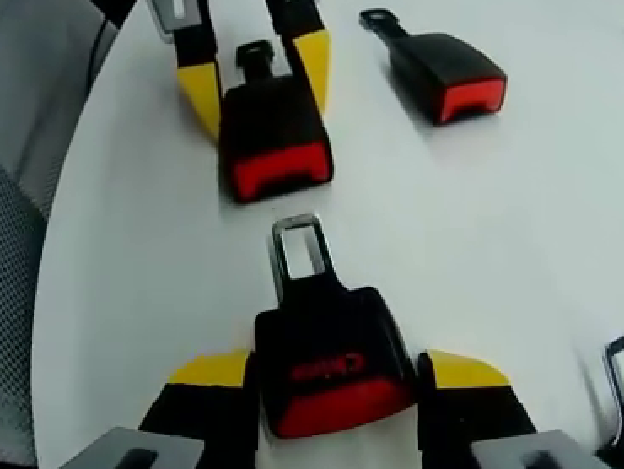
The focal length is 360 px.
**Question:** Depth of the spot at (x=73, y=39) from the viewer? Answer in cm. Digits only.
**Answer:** 27.6

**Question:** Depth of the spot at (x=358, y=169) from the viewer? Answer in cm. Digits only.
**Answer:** 17.5

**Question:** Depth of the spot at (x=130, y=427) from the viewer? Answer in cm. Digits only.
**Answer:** 11.7

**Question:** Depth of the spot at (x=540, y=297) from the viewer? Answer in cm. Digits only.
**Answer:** 12.8

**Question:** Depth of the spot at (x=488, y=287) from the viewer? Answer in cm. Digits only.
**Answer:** 13.5

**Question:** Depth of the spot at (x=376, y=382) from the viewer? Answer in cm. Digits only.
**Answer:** 10.1

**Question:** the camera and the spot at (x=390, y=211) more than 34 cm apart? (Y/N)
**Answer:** N

